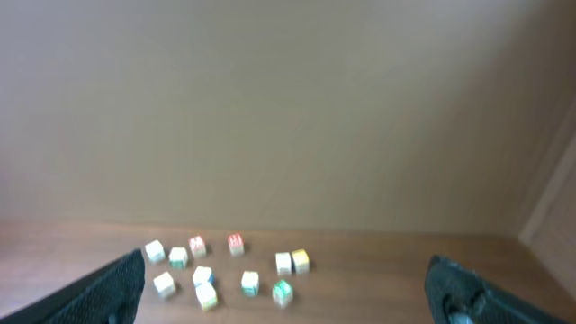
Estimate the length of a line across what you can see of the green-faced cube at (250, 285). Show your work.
Actual size ≈ 4.8 cm
Opposite edges: (250, 272), (250, 296)
Size in pixels = 296 - 272 = 24 px
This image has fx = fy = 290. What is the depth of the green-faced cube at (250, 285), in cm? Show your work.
Depth = focal length · actual size / size in pixels = 290 · 4.8 / 24 = 58.0 cm
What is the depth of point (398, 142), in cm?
61.8
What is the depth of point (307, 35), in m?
0.516
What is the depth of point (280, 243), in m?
0.709
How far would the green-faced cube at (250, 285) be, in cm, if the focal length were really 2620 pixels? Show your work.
Depth = focal length · actual size / size in pixels = 2620 · 4.8 / 24 = 524.0 cm
